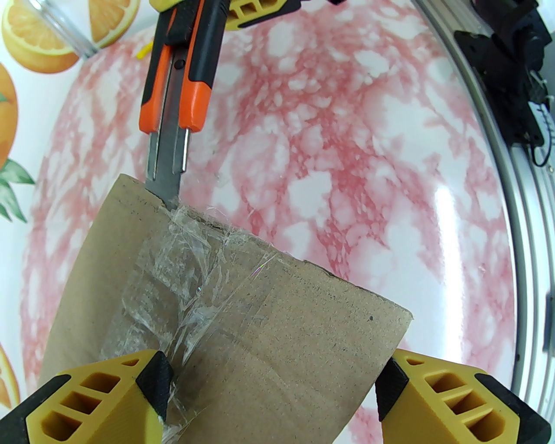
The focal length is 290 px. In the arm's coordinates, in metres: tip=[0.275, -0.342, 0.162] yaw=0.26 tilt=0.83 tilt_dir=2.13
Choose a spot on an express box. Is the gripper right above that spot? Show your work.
Express box: pixel (268, 330)
Going straight down, the gripper lands at: (255, 358)
Error right in the image ≈ 0.006 m
Error up in the image ≈ 0.011 m
Image right, in the arm's axes = (cos(yaw), sin(yaw)) = (cos(0.26), sin(0.26)) = (0.966, 0.257)
Image up, in the arm's axes = (-sin(yaw), cos(yaw)) = (-0.257, 0.966)
Move = error right · image right + error up · image up = 0.006 · (0.966, 0.257) + 0.011 · (-0.257, 0.966) = (0.003, 0.012) m
Target = tip + move = (0.275, -0.342) + (0.003, 0.012) = (0.278, -0.330) m
Length of the move = √(0.003² + 0.012²) = 0.012 m
Lined up (within 0.02 m)? 0.012 < 0.02, so yes
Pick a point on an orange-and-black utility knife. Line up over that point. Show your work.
Orange-and-black utility knife: pixel (177, 77)
Going straight down, the gripper lands at: (255, 358)
Error right in the image ≈ -0.029 m
Error up in the image ≈ 0.111 m
Image right, in the arm's axes = (cos(yaw), sin(yaw)) = (cos(0.26), sin(0.26)) = (0.966, 0.257)
Image up, in the arm's axes = (-sin(yaw), cos(yaw)) = (-0.257, 0.966)
Move = error right · image right + error up · image up = -0.029 · (0.966, 0.257) + 0.111 · (-0.257, 0.966) = (-0.057, 0.100) m
Target = tip + move = (0.275, -0.342) + (-0.057, 0.100) = (0.218, -0.242) m
Length of the move = √((-0.057)² + 0.100²) = 0.115 m
Lined up before moving (within 0.02 m)? 0.115 ≥ 0.02, so no
